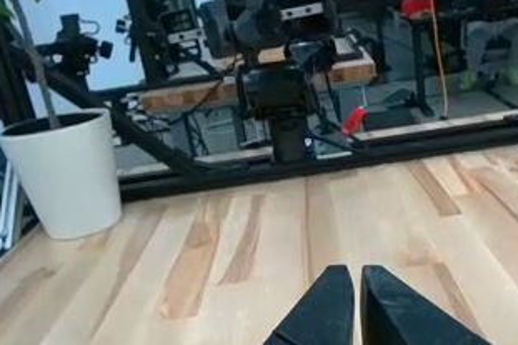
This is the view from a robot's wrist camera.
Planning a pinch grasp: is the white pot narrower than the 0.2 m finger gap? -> yes
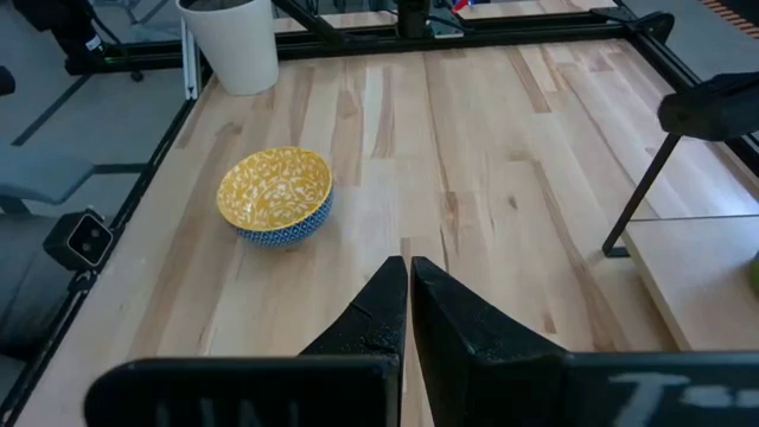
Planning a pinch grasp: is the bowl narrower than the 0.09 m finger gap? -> no
